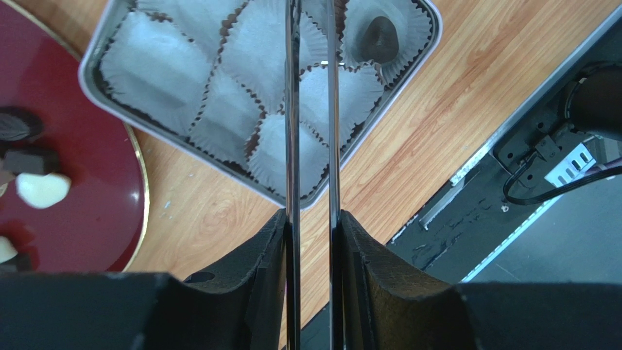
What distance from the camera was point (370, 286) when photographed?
2.73 inches

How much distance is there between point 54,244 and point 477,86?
424 mm

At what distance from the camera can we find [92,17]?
0.230m

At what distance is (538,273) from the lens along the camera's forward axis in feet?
1.321

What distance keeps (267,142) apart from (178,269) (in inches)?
6.74

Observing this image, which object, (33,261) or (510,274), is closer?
(33,261)

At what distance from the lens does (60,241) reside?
11.45 inches

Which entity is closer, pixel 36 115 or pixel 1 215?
pixel 36 115

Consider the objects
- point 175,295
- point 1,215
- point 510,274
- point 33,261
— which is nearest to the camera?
point 175,295

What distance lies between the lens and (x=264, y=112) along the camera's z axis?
243 mm

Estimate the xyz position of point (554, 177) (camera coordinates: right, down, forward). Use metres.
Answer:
(0.265, -0.001, 0.346)

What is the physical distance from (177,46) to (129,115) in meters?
0.059

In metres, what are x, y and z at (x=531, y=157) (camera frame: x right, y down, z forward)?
(0.221, -0.021, 0.320)

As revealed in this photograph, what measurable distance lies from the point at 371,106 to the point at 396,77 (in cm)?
2.9

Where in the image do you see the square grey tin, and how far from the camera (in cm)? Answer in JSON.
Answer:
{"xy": [376, 113], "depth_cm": 24.8}

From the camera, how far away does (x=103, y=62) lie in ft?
0.692

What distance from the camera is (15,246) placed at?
0.937ft

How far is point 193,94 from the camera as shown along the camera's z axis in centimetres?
23.6
